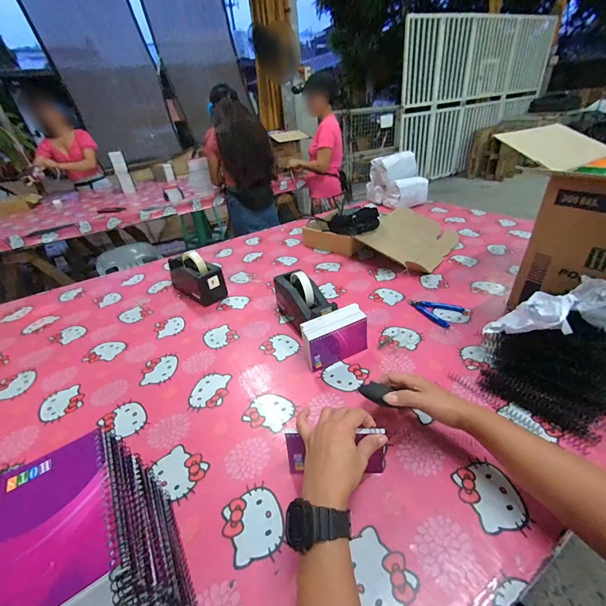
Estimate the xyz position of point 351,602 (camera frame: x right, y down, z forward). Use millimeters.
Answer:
(43, 263, 266)

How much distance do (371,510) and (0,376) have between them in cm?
80.5

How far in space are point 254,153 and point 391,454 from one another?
176.1 centimetres

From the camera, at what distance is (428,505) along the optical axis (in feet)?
1.28

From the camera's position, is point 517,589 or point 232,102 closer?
point 517,589

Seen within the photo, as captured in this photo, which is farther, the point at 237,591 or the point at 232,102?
the point at 232,102

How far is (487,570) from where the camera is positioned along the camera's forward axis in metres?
0.33

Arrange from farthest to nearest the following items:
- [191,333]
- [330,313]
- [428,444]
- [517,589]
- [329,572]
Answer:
1. [191,333]
2. [330,313]
3. [428,444]
4. [517,589]
5. [329,572]

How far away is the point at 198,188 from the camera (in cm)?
211.6

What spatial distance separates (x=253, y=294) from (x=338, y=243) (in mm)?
360

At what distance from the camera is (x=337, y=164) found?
2060 mm

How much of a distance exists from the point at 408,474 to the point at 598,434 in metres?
0.28

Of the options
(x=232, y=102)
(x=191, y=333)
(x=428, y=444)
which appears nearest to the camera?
(x=428, y=444)

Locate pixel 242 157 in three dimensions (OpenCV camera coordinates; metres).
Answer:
(-0.348, -0.831, 1.722)

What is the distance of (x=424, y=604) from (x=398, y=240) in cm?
88.5

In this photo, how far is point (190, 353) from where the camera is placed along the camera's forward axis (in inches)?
26.37

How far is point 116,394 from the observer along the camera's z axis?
584mm

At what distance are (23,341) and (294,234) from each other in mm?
908

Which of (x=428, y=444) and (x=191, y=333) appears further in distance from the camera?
(x=191, y=333)

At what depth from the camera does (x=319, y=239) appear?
1.07m

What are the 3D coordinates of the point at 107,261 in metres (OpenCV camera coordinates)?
(-1.372, -0.293, 2.116)

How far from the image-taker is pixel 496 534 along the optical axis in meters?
0.36

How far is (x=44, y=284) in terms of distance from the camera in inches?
69.22
